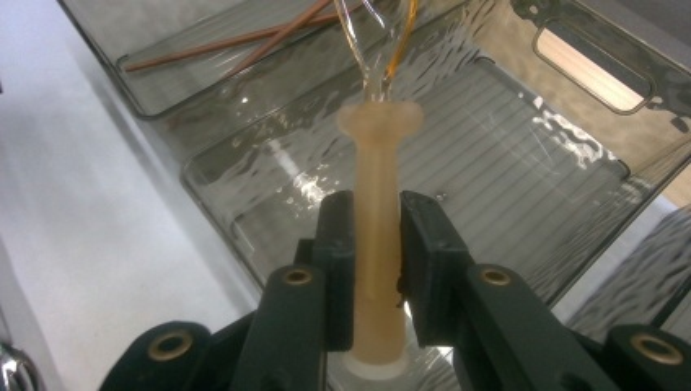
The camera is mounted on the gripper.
Find the distance between the whisk at (377,202) and the camera. [mm] 88
I'd like the distance from the camera to pixel (22,61). [mm] 295
How far is the whisk at (377,202) located from pixel (219,124) in mm? 154
depth of pixel (473,17)
[mm] 257
Pixel (642,191) and pixel (506,109): distance in mm? 107
Judging by depth only, is pixel (194,175) nearer to the viewer than pixel (506,109)? Yes
100 millimetres — is pixel (219,124) closer than that to the camera? No
